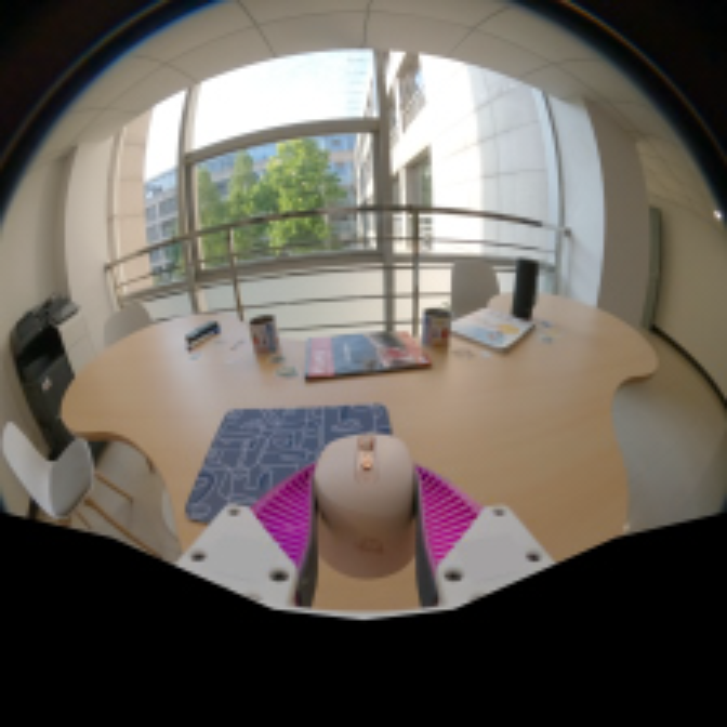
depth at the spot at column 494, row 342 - 0.70 meters
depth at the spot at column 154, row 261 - 1.79 meters
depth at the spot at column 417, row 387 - 0.55 meters
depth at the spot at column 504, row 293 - 1.16 meters
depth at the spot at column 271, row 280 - 1.96 meters
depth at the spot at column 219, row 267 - 1.91 meters
